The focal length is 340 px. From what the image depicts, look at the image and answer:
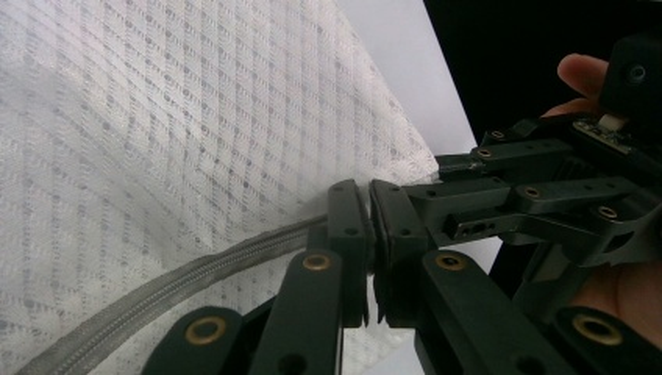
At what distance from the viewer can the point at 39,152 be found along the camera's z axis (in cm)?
9.2

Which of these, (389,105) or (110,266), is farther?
(389,105)

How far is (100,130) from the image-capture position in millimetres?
108

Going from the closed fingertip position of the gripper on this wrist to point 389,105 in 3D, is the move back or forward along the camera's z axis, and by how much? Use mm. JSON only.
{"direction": "forward", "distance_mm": 32}

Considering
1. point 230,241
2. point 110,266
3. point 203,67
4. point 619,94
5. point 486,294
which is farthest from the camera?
point 619,94

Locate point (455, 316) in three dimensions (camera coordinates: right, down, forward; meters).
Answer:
(0.020, 0.021, 0.055)

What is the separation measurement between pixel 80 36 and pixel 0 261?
0.076 meters

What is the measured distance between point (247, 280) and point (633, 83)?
0.684 feet

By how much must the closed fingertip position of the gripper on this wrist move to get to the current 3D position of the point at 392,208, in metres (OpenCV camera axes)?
(0.007, -0.002, -0.023)

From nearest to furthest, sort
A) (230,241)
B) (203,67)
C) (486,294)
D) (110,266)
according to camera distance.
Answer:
(486,294)
(110,266)
(230,241)
(203,67)

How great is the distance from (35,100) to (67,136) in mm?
13

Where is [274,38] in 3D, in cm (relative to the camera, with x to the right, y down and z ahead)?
(-2.4, -6.2, 14.1)

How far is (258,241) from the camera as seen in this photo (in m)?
0.115

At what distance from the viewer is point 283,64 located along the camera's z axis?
0.141 metres

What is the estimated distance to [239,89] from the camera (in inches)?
5.06

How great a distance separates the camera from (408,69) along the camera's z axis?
270mm

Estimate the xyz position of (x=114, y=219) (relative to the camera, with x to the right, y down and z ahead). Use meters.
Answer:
(-0.056, 0.008, 0.087)

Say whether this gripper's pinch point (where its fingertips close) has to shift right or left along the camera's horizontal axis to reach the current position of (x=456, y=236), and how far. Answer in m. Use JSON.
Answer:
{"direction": "right", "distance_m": 0.042}

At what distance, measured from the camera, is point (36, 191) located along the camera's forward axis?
0.082 metres

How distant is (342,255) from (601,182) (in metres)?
0.131

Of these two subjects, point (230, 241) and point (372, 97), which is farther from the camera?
point (372, 97)

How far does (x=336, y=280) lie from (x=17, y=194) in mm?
88

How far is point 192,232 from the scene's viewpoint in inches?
3.90

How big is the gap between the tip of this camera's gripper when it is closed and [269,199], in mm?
31

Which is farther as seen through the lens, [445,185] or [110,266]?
[445,185]

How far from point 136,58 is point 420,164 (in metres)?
0.118

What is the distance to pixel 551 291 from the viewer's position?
18.8 cm
